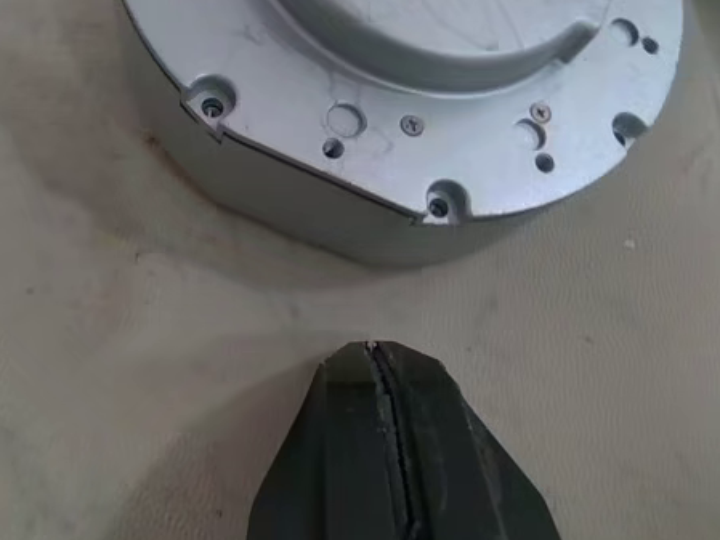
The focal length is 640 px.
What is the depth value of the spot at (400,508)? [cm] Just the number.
6.1
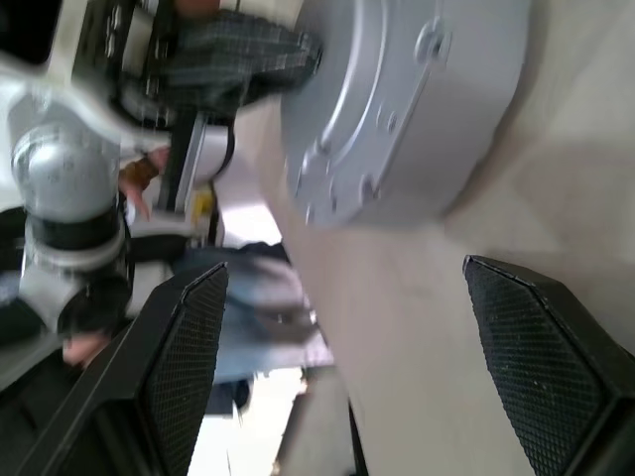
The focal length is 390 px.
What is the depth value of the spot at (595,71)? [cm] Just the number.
7.3
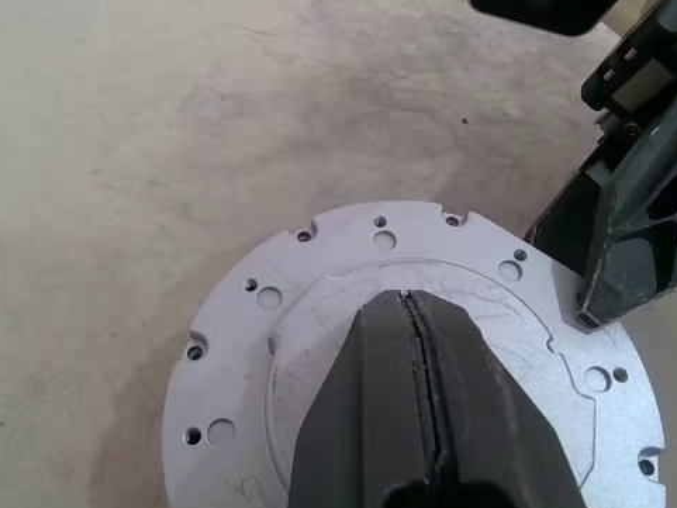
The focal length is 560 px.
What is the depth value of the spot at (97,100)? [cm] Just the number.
18.4
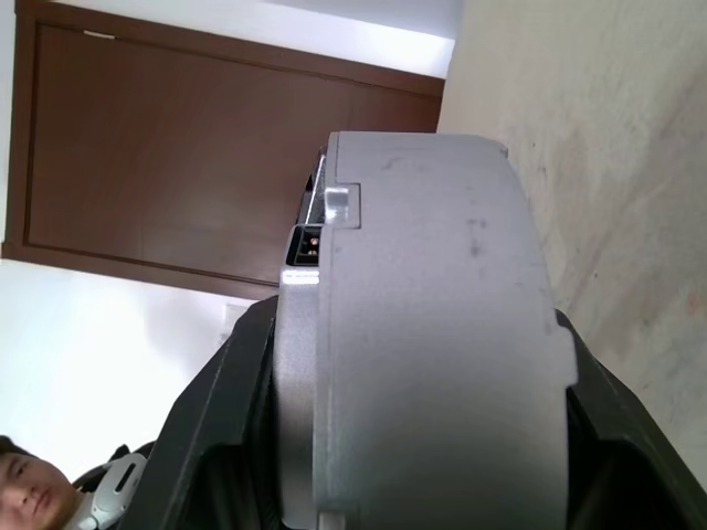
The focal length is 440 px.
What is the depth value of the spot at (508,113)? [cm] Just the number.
38.2
